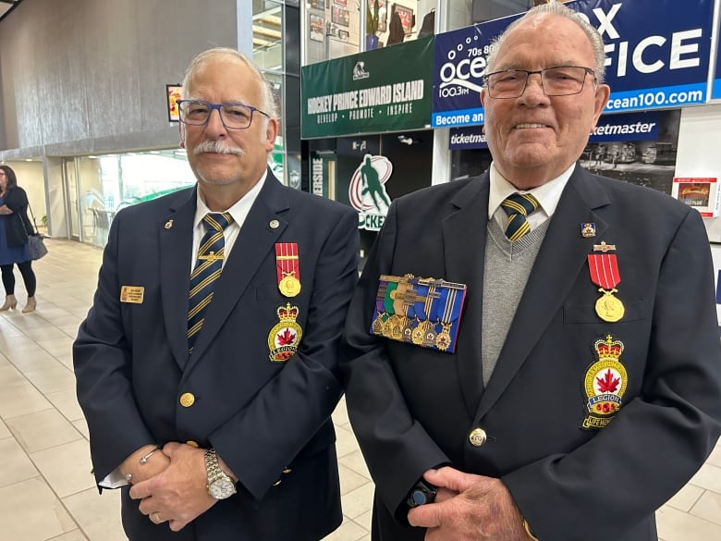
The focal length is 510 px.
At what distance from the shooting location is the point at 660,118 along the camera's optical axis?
502cm

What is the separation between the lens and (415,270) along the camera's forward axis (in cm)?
131

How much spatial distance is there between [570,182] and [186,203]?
1.09 meters

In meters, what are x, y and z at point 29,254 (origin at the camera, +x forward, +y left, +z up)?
(6.25, 4.06, 0.19)

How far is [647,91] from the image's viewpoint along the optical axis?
4.93 metres

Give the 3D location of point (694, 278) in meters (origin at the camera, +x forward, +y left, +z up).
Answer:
(1.07, -0.70, -0.02)

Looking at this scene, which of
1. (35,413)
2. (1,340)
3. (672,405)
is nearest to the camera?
(672,405)

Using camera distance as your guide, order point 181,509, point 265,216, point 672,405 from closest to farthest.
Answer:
point 672,405 < point 181,509 < point 265,216

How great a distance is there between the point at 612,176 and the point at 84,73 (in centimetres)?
1347

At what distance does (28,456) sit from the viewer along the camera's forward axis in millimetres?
3152

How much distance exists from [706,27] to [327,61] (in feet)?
18.3

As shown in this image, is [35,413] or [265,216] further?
[35,413]

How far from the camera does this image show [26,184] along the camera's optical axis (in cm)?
1845

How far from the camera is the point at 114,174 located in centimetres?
1276

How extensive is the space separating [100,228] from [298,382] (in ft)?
47.0

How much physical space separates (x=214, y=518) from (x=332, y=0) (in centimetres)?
930

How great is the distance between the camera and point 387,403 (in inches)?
47.9

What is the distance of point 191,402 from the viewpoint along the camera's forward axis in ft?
4.30

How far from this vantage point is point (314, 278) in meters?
1.46

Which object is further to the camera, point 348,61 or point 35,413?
point 348,61

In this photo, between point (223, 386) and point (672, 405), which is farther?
point (223, 386)

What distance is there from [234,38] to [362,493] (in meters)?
8.38

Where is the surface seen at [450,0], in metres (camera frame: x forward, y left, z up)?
(6.89, -1.22, 3.65)
